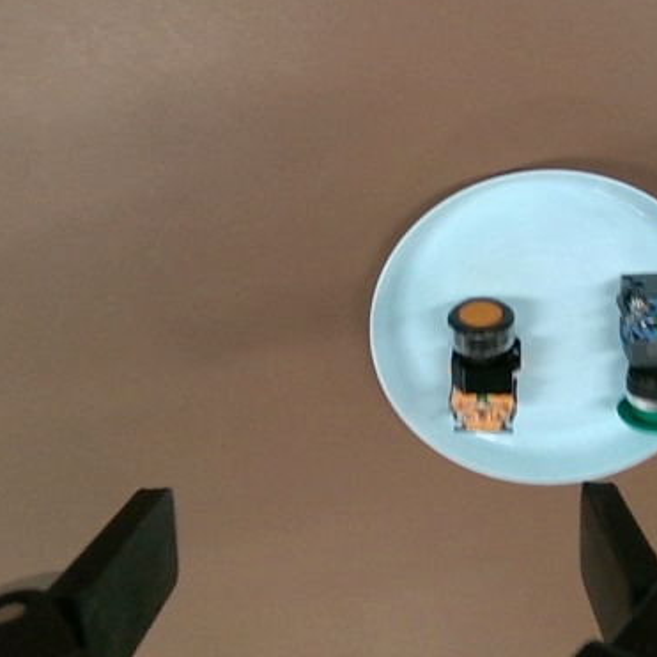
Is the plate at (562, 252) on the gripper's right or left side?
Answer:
right
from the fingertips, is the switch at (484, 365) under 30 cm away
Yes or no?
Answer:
Yes.
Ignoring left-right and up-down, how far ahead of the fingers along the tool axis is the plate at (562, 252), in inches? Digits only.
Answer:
7.6
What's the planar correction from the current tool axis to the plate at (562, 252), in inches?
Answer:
right by 3.2, up by 1.5
